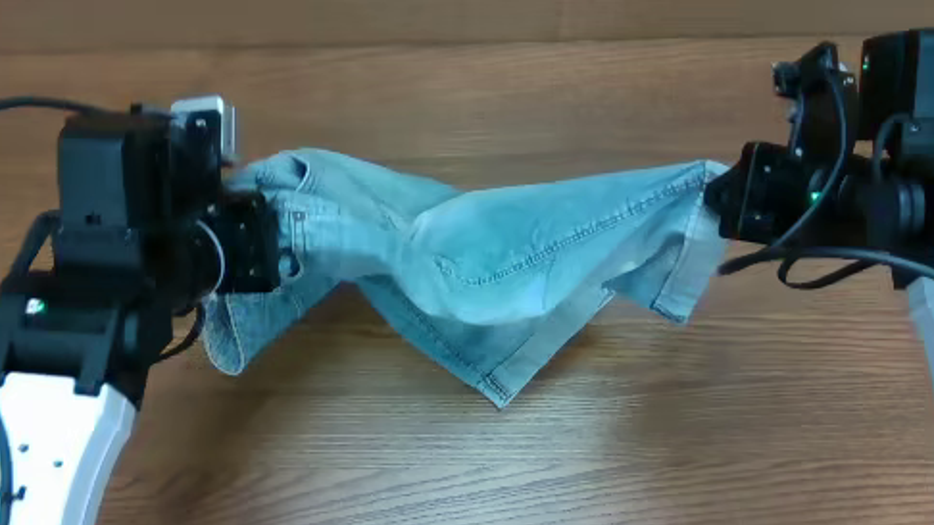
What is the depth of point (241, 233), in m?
0.598
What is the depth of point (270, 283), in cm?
60.5
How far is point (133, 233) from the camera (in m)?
0.483
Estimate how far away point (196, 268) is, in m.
0.557
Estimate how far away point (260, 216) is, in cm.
59.0
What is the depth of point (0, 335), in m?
0.439
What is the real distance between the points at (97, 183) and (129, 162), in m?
0.021
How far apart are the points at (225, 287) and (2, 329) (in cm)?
19.3
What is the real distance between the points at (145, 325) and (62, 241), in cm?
7.6
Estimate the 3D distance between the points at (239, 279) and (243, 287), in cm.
0.6
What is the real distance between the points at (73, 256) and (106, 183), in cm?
4.8
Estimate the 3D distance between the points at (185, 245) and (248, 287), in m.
0.068
